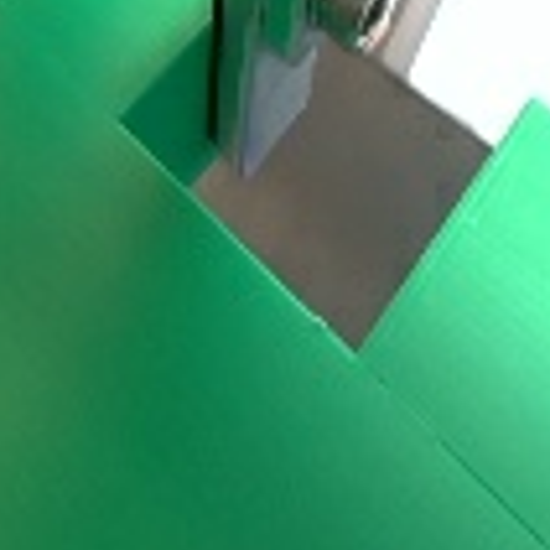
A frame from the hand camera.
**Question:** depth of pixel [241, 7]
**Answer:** 11.6 centimetres.

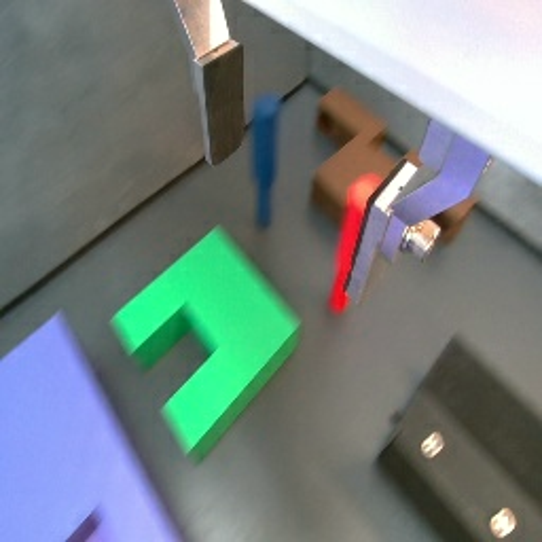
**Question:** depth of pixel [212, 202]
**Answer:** 34.3 centimetres.

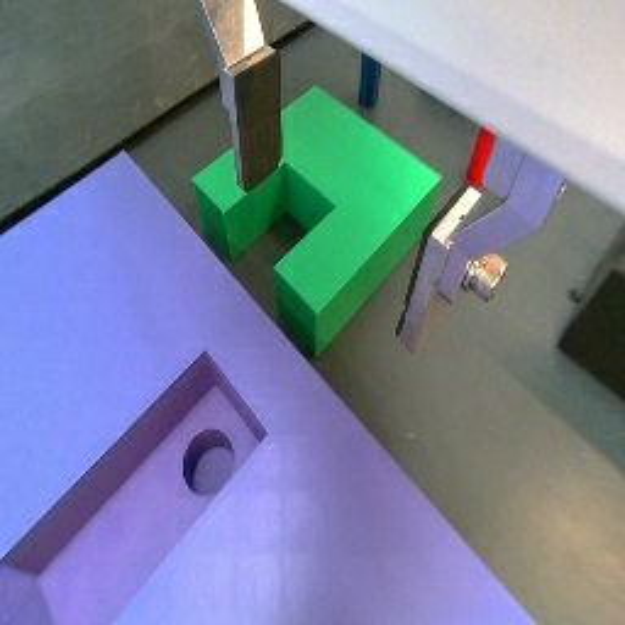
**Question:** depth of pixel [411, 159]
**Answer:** 22.0 centimetres.

